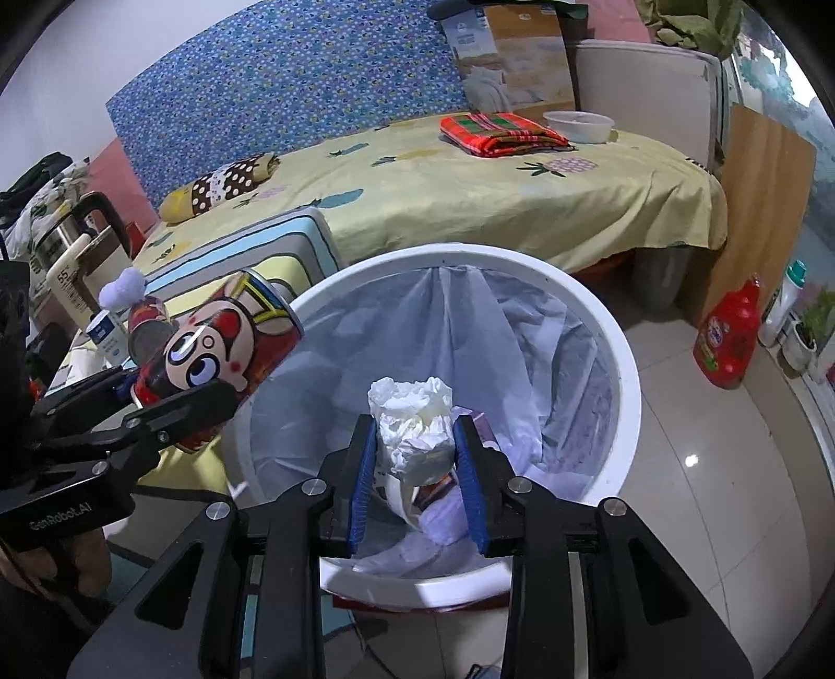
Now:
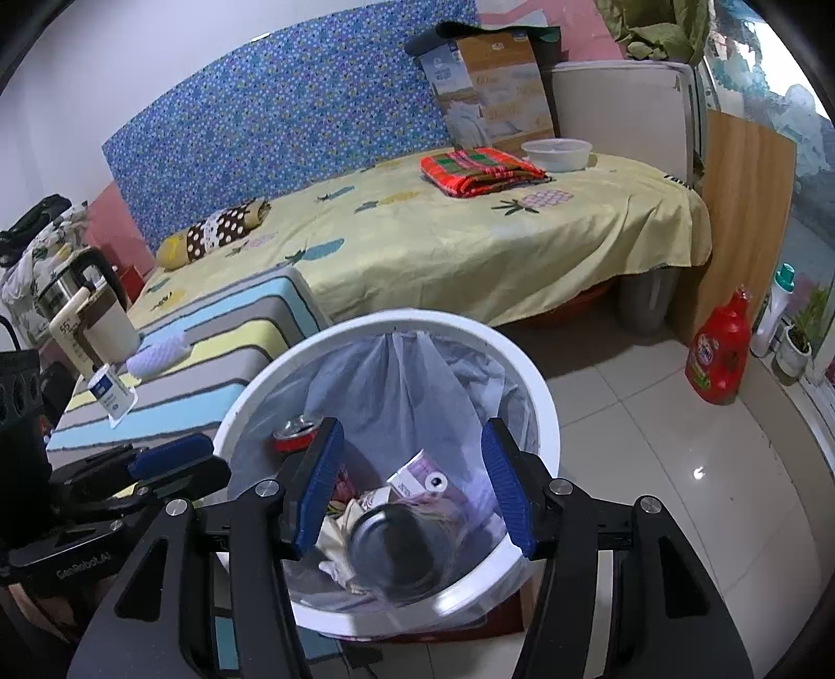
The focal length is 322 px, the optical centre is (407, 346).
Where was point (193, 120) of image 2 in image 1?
[203, 75]
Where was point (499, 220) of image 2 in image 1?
[526, 180]
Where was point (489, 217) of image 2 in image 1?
[516, 176]
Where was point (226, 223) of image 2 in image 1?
[233, 176]
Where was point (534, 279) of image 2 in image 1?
[558, 241]
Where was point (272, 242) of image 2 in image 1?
[283, 193]
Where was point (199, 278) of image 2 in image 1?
[205, 230]
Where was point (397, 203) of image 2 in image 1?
[417, 159]
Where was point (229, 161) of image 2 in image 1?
[239, 116]
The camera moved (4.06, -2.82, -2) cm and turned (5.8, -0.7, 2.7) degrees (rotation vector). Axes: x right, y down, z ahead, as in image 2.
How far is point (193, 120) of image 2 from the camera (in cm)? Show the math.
In image 1: (203, 75)
Lens distortion: too large to triangulate
Estimated depth ≈ 95.4 cm
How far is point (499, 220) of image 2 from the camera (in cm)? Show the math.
In image 1: (526, 180)
Lens distortion: too large to triangulate
Estimated depth ≈ 56.7 cm
